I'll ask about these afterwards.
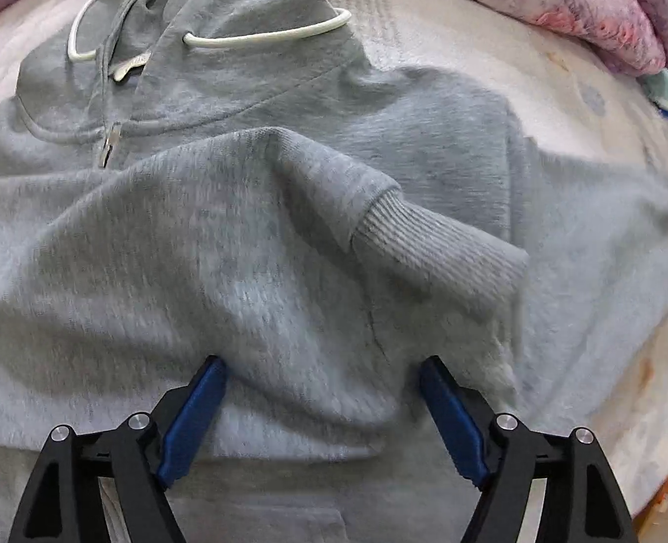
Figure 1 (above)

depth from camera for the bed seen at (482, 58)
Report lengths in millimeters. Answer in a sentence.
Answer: From where the picture was taken, the bed seen at (482, 58) is about 169 millimetres away.
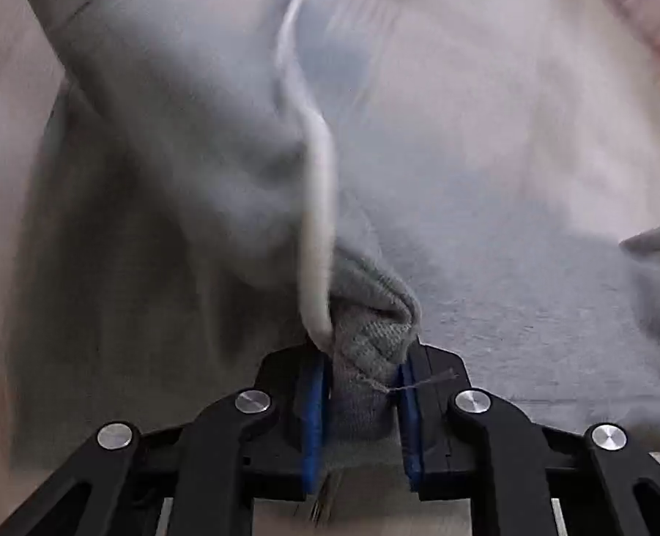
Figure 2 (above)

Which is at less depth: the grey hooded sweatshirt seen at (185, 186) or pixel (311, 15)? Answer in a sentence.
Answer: Between pixel (311, 15) and the grey hooded sweatshirt seen at (185, 186), the nearer to the camera turns out to be the grey hooded sweatshirt seen at (185, 186).
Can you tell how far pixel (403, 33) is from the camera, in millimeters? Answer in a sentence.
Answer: From the viewpoint of this photo, pixel (403, 33) is 312 millimetres away.
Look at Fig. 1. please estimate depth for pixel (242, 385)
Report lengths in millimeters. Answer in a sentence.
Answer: Pixel (242, 385) lies at roughly 103 millimetres from the camera.
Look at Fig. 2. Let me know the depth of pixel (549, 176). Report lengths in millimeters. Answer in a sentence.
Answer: The distance between the lens and pixel (549, 176) is 390 millimetres.
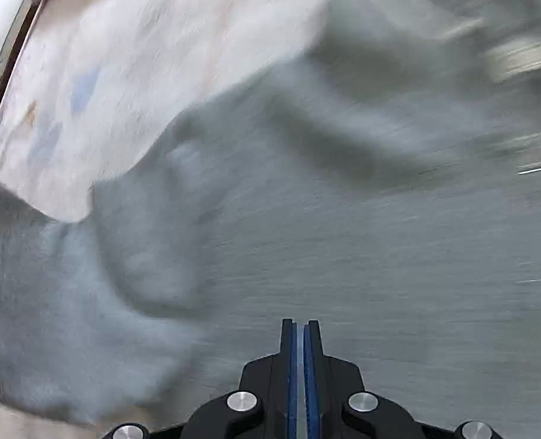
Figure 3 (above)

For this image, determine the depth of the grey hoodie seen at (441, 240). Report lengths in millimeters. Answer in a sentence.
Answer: Seen from the camera, the grey hoodie seen at (441, 240) lies at a depth of 174 millimetres.
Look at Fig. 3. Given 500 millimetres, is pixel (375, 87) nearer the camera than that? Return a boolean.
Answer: True
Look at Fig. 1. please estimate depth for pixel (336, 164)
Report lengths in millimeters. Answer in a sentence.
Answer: Along the camera's viewing axis, pixel (336, 164) is 97 millimetres out.
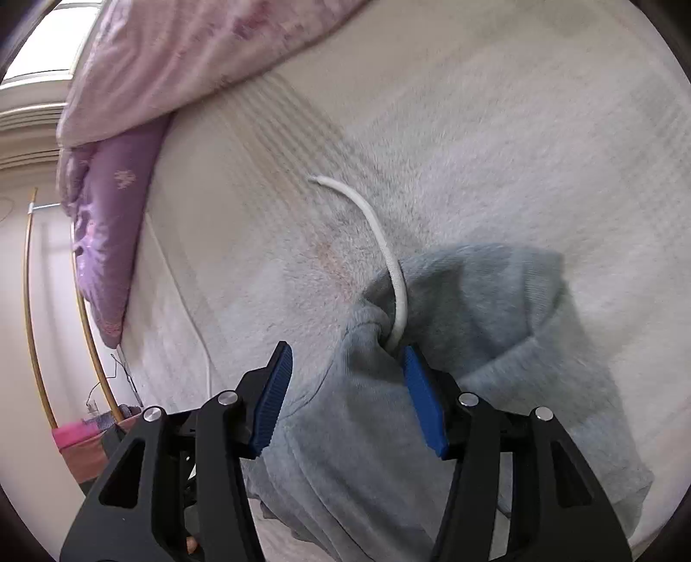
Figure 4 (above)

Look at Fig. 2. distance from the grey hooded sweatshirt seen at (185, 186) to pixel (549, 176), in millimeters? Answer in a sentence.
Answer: The estimated distance from pixel (549, 176) to the grey hooded sweatshirt seen at (185, 186) is 382 millimetres.
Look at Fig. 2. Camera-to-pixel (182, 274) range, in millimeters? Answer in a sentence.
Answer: The picture puts pixel (182, 274) at a depth of 203 millimetres.
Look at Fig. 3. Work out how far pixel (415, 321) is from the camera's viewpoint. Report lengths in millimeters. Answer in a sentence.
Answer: The estimated depth of pixel (415, 321) from the camera is 175 millimetres.
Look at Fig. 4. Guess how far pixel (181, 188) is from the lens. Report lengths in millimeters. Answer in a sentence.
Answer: The picture puts pixel (181, 188) at a depth of 301 millimetres.
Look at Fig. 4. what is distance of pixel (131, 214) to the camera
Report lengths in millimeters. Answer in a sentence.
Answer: Pixel (131, 214) lies at roughly 365 millimetres from the camera.
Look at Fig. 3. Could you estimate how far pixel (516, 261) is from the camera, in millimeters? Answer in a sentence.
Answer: Pixel (516, 261) appears at a camera distance of 152 millimetres.
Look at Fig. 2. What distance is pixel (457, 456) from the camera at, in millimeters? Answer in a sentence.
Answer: The scene depth at pixel (457, 456) is 73 millimetres.
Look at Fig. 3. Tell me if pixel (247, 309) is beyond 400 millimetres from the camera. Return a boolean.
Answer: False
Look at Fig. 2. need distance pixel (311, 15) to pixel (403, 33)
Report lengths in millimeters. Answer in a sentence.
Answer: The direct distance between pixel (311, 15) and pixel (403, 33) works out to 79 millimetres.
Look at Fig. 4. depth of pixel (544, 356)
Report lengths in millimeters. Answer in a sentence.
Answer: The z-distance from the camera to pixel (544, 356) is 110 millimetres.
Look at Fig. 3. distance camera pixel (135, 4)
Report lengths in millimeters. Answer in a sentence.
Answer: The picture puts pixel (135, 4) at a depth of 356 millimetres.
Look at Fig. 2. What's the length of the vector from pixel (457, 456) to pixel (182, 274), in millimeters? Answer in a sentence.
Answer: The distance from pixel (457, 456) to pixel (182, 274) is 162 millimetres.
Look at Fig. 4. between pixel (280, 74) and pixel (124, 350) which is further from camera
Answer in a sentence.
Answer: Of pixel (280, 74) and pixel (124, 350), the one farther from the camera is pixel (124, 350).
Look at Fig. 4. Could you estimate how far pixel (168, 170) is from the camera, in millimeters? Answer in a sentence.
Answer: Seen from the camera, pixel (168, 170) lies at a depth of 321 millimetres.
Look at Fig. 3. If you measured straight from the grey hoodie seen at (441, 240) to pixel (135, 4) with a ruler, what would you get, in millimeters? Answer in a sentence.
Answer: Measured point to point, the grey hoodie seen at (441, 240) and pixel (135, 4) are 410 millimetres apart.
